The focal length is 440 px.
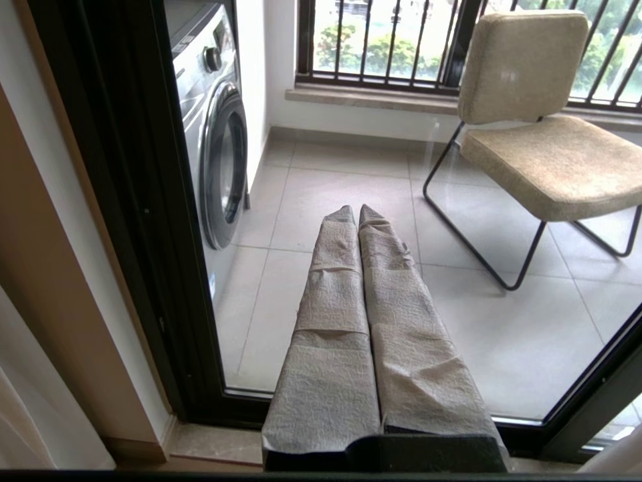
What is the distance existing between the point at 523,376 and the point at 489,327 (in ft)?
0.650

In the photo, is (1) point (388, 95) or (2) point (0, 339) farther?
(1) point (388, 95)

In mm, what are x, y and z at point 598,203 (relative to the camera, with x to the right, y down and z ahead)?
(924, -123, 1437)

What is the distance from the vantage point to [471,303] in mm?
1600

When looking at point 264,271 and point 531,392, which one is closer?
point 531,392

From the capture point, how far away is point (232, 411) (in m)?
1.188

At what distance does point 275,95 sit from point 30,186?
176.4 centimetres

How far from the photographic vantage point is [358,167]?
2154mm

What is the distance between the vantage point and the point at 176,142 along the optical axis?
2.177 feet

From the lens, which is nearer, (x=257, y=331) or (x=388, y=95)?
(x=257, y=331)

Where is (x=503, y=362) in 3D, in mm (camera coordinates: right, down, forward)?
(608, 405, 1426)

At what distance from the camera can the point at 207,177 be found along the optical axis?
3.624ft

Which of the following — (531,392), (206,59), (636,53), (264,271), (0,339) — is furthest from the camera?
(636,53)

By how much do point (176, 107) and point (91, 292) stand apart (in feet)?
1.040

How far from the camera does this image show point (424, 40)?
2.118 meters

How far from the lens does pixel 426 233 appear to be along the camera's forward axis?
6.093 ft

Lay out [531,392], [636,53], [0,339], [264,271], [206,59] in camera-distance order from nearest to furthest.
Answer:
[0,339] → [206,59] → [531,392] → [264,271] → [636,53]

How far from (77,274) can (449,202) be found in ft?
5.489

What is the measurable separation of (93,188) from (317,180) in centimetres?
147.4

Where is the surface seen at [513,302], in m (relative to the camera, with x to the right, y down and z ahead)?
(0.725, 0.232, 1.614)

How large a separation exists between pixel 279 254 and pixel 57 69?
123.3 centimetres

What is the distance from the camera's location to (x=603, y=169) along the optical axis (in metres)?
1.572

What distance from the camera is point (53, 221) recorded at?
0.589 m
